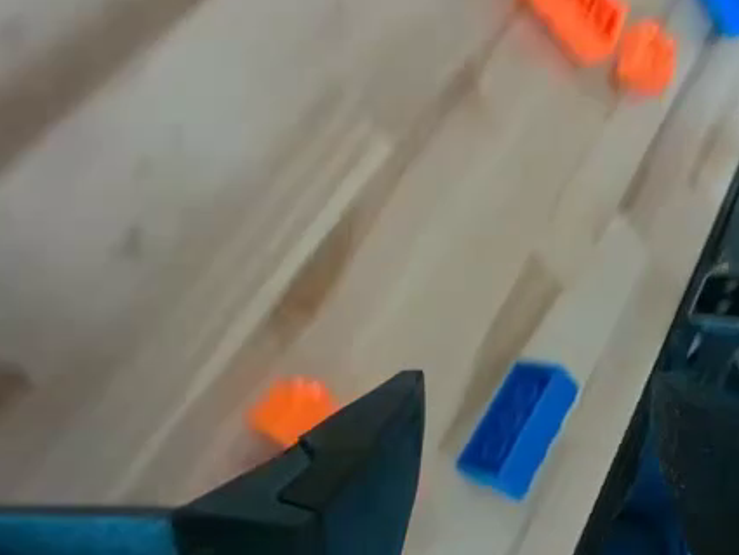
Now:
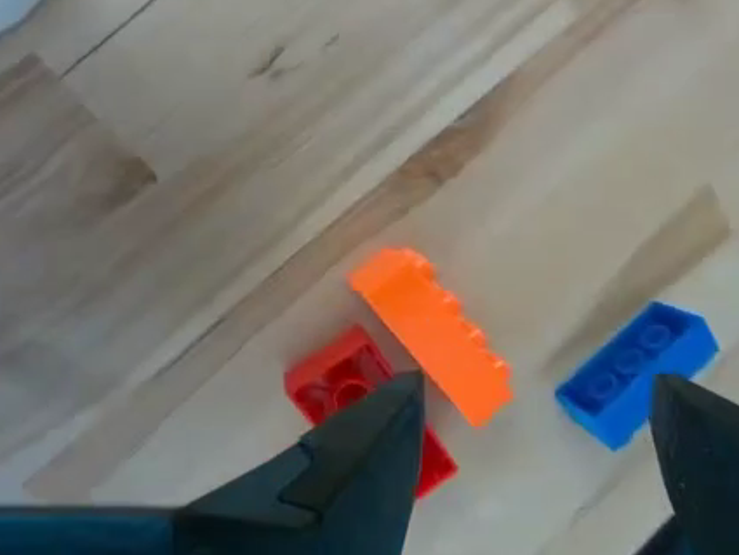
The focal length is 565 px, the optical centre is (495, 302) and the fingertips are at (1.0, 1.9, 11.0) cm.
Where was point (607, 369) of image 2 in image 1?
[495, 431]
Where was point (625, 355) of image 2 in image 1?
[506, 416]
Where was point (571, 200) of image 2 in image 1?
[427, 297]
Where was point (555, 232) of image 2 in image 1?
[421, 327]
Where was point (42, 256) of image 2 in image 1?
out of view
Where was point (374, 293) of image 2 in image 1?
[275, 426]
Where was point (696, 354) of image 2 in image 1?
[562, 398]
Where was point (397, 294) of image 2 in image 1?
[297, 420]
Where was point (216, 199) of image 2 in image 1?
[102, 381]
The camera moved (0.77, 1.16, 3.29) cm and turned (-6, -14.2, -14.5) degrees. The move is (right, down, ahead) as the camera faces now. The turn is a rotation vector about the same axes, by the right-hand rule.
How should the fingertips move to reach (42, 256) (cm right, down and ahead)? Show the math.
In image 1: out of view, so can't triangulate
Estimated depth ≈ 16.5 cm
Right of the camera ≈ -13.4 cm
Down from the camera ≈ -1.4 cm
From the fingertips = (right, down, depth) − fingertips = (-13.4, -1.4, 16.5) − (1.0, 1.9, 11.0) = (-14.4, -3.3, 5.5) cm
Between the fingers? no
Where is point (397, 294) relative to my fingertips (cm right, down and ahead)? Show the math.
In image 1: (297, 420)
Lens distortion: small
With the camera's turn undone = (297, 420) rotated by (6, 14.2, 14.5) degrees = (431, 322)
Disparity in x = 431 − 397 = 34 px
Pixels from centre = 431 − 495 = -64 px
Depth = (focal length × move right − pixels from centre × move ahead) / disparity = (565 × 0.77 − (-64) × 3.29) / 34 = (435.05 − (-210.56)) / 34 = 645.61 / 34 = 19.0 cm
Right of the camera = (x − centre x) × depth / focal length = (397 − 495) × 19.0 / 565 = -3.3 cm
Down from the camera = (y − centre y) × depth / focal length = (294 − 302) × 19.0 / 565 = -0.3 cm
From the fingertips = (right, down, depth) − fingertips = (-3.3, -0.3, 19.0) − (1.0, 1.9, 11.0) = (-4.3, -2.2, 8.0) cm
Between the fingers? no
